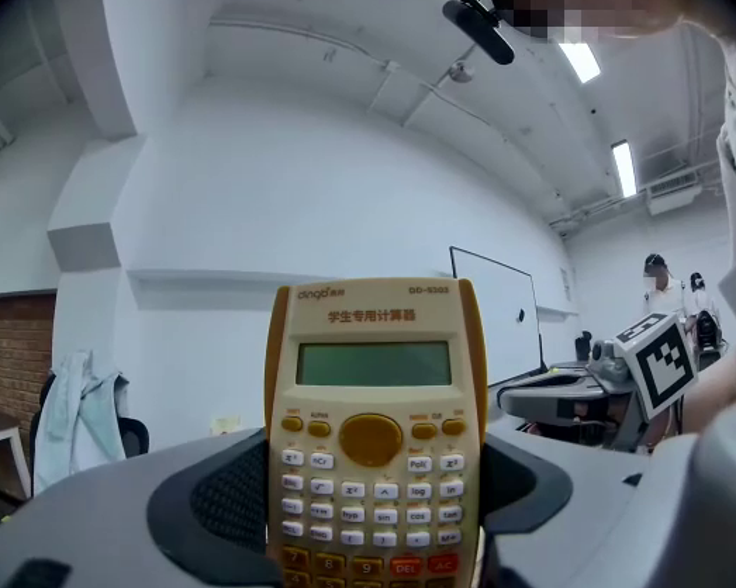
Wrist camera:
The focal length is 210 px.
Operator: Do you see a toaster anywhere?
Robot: No
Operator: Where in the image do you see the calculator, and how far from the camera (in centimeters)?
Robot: 375,467, 7 cm
